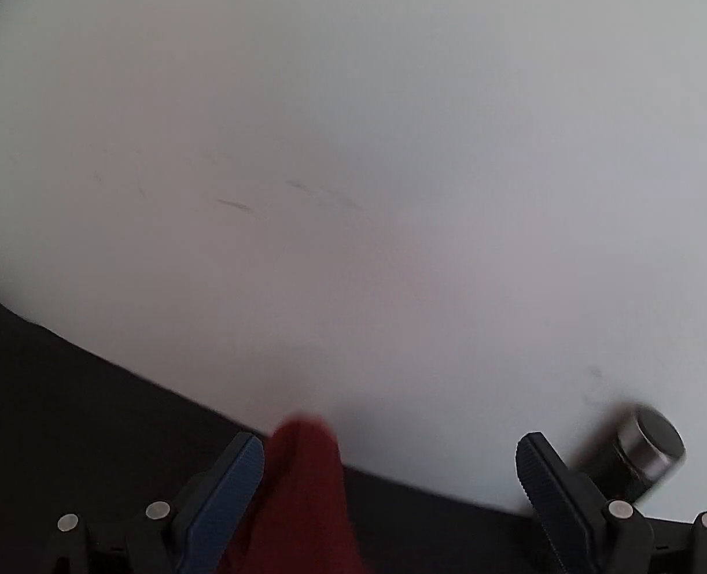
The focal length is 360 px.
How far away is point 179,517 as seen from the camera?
6.4 centimetres

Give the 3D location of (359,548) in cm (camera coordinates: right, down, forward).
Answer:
(0.0, 20.1, 22.2)

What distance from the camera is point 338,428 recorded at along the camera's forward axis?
0.960ft

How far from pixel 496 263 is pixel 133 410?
13.04 inches

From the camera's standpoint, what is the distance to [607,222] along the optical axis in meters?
0.216

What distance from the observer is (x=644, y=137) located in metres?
0.194

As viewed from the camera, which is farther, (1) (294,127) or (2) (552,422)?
(2) (552,422)

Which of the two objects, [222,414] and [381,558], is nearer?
[381,558]

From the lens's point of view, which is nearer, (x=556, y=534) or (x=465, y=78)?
(x=556, y=534)

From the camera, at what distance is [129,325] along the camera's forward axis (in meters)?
0.295

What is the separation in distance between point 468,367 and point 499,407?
51 millimetres

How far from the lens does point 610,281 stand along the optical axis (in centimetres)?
22.8

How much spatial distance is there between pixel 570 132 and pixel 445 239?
126mm

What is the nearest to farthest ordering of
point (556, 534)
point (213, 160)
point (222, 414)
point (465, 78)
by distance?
point (556, 534) < point (465, 78) < point (213, 160) < point (222, 414)

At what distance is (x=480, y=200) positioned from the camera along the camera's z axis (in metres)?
0.227

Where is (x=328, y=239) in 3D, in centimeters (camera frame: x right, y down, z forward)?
(-1.7, -3.3, 24.9)

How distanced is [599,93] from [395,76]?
153 millimetres

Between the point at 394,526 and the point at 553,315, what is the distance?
22.0 centimetres

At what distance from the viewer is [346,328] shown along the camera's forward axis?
0.267 metres

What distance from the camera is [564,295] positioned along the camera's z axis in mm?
236

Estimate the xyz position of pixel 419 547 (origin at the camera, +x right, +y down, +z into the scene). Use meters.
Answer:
(0.051, 0.216, 0.236)

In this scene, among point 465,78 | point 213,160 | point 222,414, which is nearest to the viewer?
point 465,78

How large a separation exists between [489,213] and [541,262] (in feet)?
0.175
